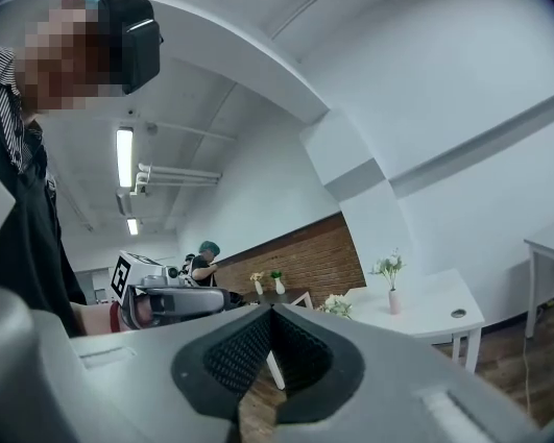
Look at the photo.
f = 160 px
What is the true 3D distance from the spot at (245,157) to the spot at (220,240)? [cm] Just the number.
151.9
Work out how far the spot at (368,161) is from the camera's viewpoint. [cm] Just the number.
91.7
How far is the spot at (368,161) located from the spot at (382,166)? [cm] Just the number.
18.7
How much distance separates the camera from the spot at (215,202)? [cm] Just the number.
279.8
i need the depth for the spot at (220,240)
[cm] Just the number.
274.5
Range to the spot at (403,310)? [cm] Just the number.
61.2
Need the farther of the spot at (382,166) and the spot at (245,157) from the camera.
spot at (245,157)
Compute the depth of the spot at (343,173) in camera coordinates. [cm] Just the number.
104.2
